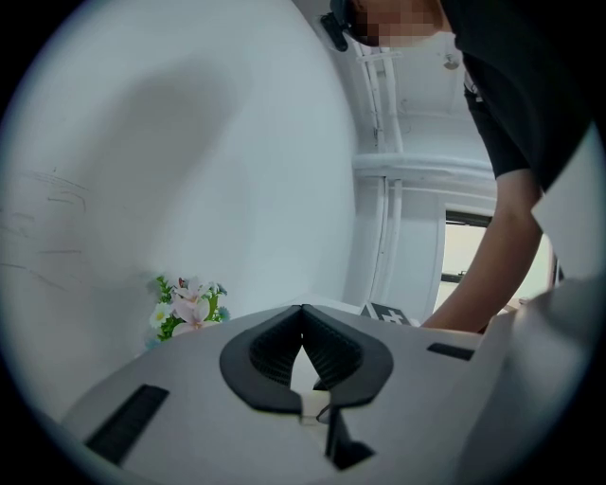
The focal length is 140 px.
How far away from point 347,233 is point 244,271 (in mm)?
1226

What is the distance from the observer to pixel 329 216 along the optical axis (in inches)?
36.23

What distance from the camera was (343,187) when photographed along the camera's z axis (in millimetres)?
1123

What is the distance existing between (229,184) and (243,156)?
3.62 inches

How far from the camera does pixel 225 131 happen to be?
27.1 centimetres

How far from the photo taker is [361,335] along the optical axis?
0.214ft

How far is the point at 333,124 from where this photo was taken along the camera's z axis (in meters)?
0.836

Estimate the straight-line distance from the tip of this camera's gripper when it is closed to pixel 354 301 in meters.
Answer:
1.694

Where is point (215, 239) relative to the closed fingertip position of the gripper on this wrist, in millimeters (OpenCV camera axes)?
(-211, -59, 193)

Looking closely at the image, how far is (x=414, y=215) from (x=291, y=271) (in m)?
1.604

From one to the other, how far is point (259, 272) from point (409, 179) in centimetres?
169.8

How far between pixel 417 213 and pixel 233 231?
1845 mm

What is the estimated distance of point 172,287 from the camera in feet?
0.702

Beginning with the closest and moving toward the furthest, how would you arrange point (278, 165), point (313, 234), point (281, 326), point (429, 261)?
point (281, 326) < point (278, 165) < point (313, 234) < point (429, 261)

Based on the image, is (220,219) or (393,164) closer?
(220,219)

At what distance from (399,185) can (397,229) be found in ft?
1.617

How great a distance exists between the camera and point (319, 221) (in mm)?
806

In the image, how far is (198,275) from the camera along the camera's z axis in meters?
0.268

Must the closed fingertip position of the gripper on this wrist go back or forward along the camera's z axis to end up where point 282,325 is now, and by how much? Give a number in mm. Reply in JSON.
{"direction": "back", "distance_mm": 24}

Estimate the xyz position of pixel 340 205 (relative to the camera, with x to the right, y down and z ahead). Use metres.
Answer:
(0.302, -0.291, 1.099)

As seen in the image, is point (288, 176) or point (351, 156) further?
point (351, 156)

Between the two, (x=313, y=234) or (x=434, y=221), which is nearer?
(x=313, y=234)

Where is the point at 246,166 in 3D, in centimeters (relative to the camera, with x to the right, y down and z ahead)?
(-15.3, -20.8, 35.2)

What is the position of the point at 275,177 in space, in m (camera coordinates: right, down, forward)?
(-0.094, -0.219, 0.461)

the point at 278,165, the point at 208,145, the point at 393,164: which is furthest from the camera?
the point at 393,164

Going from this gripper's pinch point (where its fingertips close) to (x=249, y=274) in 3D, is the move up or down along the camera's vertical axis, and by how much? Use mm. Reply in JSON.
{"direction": "down", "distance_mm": 44}

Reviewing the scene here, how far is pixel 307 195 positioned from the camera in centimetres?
66.2
